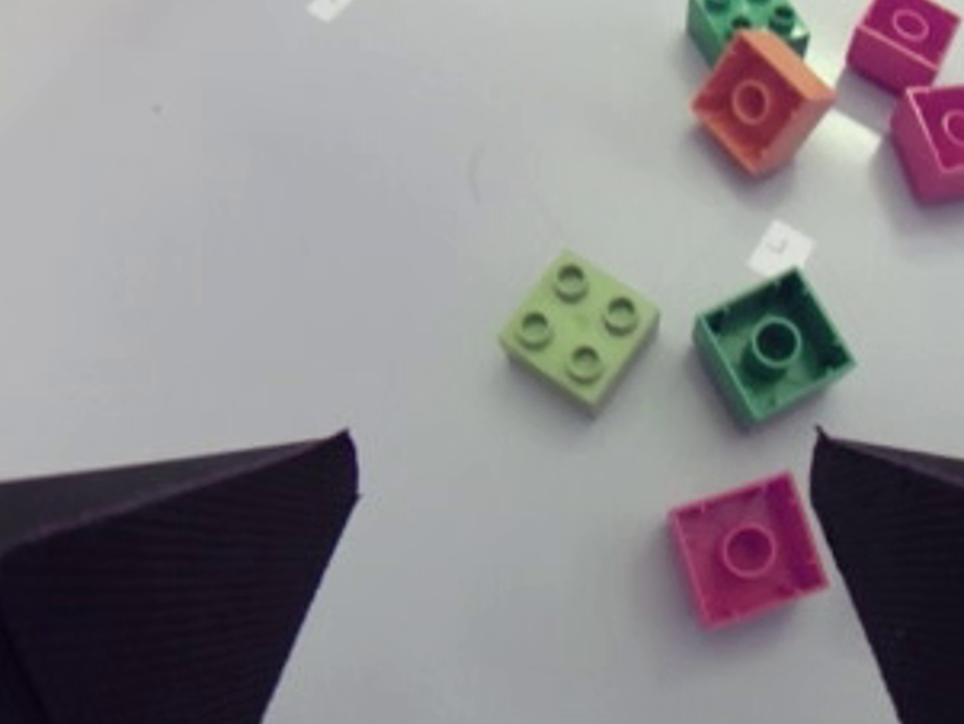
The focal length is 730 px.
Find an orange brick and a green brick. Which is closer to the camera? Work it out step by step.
Orange brick: pixel (763, 97), depth ≈ 21.6 cm
Green brick: pixel (581, 331), depth ≈ 18.8 cm
Comparison: 18.8 < 21.6
Closer: green brick
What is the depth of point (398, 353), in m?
0.209
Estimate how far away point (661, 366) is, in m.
0.204
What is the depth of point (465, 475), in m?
0.194
